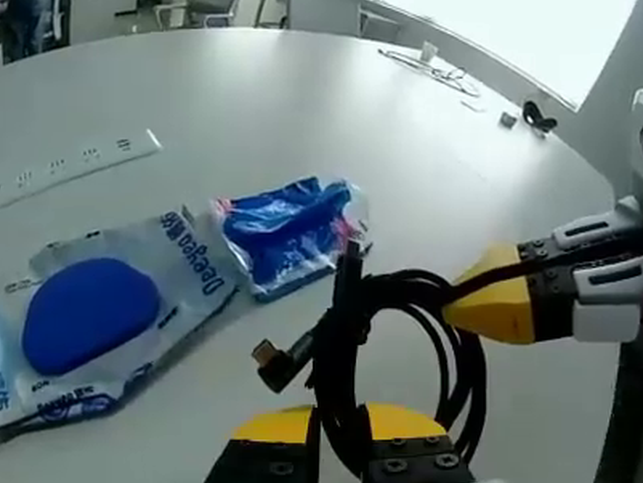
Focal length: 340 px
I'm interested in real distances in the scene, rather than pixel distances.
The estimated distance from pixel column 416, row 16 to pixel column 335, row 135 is two hundred twelve centimetres.
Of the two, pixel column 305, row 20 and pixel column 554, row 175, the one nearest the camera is pixel column 554, row 175.
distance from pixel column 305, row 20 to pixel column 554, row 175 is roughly one hundred two centimetres
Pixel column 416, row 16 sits one hundred ninety-one centimetres from the camera.
